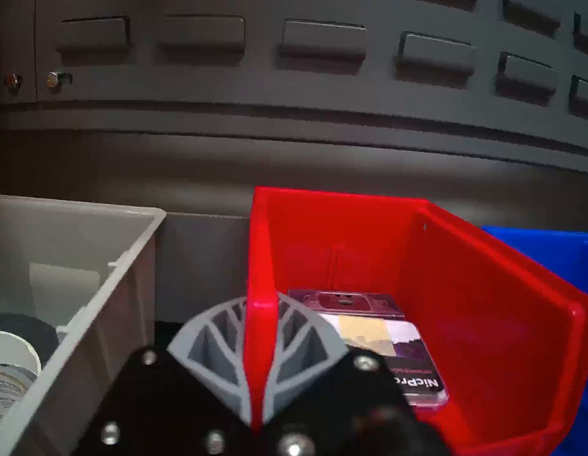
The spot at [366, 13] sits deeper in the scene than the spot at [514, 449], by 9.3 centimeters.
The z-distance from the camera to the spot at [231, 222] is 18.0 centimeters.
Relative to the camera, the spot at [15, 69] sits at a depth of 16.1 centimeters.
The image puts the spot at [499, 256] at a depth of 12.9 centimeters.
